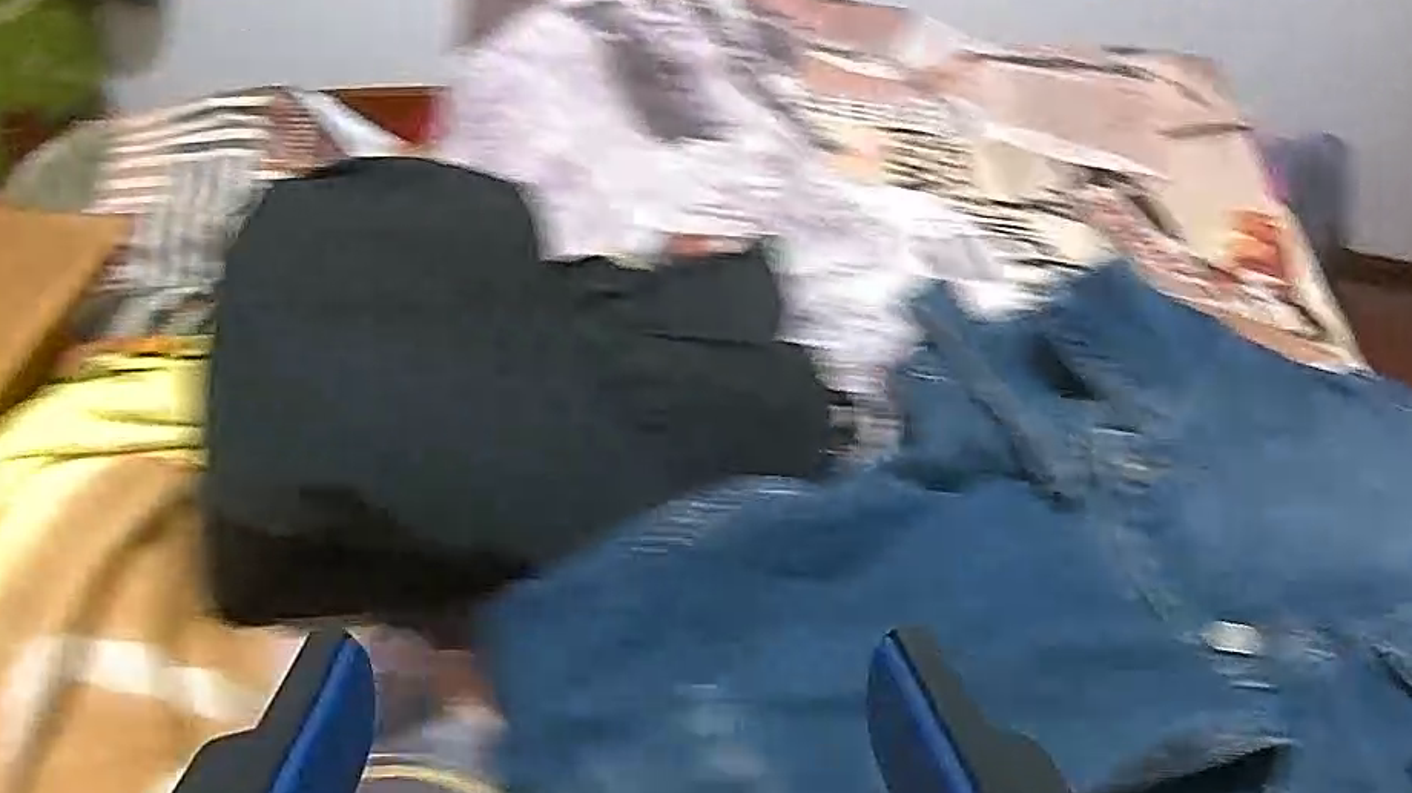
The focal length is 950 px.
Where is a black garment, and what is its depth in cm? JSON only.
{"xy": [435, 411], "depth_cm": 36.3}
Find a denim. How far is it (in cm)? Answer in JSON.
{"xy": [1194, 557], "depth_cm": 31.4}
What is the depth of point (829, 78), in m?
0.73
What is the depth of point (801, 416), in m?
0.37
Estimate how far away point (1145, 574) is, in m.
0.31
